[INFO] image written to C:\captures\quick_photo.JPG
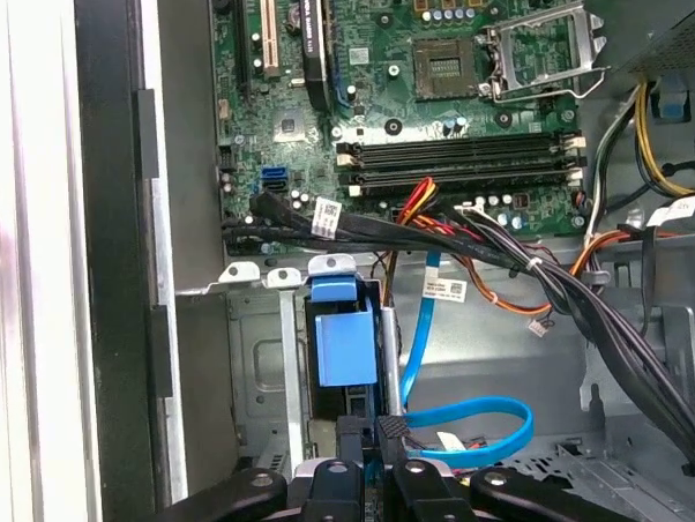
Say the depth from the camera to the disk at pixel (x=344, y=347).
16.8cm
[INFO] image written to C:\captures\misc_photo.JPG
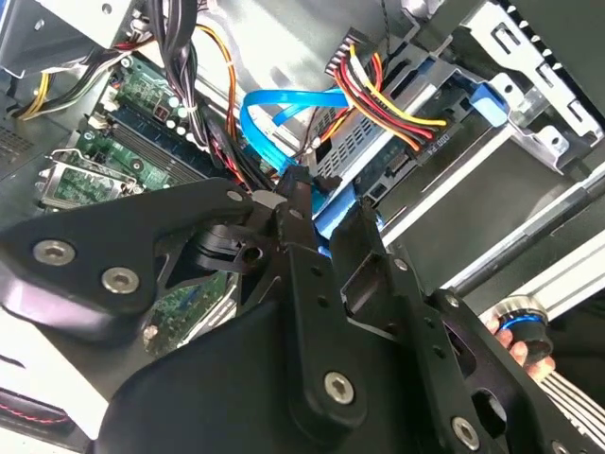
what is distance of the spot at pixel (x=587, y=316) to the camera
64.1cm
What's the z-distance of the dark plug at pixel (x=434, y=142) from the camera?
16.3cm
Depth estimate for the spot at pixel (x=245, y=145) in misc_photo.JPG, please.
27.2cm
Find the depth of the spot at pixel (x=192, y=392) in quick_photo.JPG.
22.9cm
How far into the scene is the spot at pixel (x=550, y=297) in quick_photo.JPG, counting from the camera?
24.5cm
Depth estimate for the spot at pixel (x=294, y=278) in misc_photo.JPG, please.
8.3cm
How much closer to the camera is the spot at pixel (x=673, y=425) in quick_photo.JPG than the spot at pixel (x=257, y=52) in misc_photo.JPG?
9.9cm
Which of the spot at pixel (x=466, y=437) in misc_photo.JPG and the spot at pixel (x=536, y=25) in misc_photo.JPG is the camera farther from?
the spot at pixel (x=536, y=25) in misc_photo.JPG
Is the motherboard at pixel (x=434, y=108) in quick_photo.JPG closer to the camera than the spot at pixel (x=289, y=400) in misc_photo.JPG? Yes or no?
no
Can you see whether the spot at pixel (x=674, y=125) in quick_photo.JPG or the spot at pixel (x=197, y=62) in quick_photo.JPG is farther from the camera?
the spot at pixel (x=674, y=125) in quick_photo.JPG
